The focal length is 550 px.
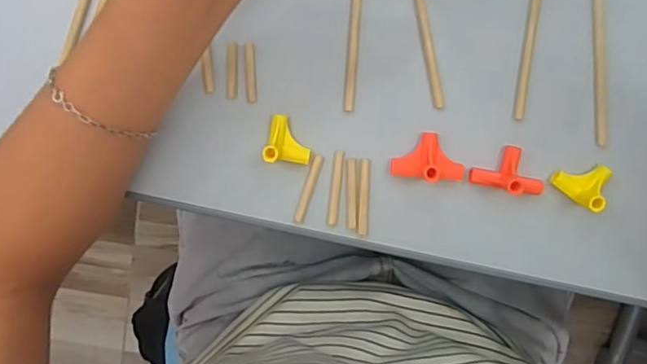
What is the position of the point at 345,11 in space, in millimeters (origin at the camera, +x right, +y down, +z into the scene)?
(12, -96, 314)

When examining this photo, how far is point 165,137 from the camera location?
32.9 cm

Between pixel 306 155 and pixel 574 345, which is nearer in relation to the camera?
pixel 306 155

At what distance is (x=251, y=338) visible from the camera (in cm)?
44.9

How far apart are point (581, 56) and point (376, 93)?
0.118m

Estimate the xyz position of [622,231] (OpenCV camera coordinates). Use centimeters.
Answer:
(17.9, 3.0, 32.6)

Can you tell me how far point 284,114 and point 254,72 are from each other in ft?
0.098

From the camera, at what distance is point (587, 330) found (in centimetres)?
103.9

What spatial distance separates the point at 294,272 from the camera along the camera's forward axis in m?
0.521

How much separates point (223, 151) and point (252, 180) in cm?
2.4

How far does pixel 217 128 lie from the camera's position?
12.90 inches

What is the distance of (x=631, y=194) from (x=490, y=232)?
0.085 metres

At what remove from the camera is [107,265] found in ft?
3.530

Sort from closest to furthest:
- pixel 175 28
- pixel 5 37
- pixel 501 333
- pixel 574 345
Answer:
pixel 175 28 → pixel 5 37 → pixel 501 333 → pixel 574 345

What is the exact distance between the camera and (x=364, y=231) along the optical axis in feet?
1.094

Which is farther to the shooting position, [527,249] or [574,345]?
[574,345]

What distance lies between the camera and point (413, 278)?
50.6 centimetres

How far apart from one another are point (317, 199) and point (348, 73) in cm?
7.6

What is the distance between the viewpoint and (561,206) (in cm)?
32.8

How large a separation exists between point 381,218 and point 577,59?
0.145 meters

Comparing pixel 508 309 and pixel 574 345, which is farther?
pixel 574 345

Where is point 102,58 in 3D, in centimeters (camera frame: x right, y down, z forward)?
(-9.9, -5.6, 25.2)

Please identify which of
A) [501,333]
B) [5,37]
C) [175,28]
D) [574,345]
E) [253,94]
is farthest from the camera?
[574,345]
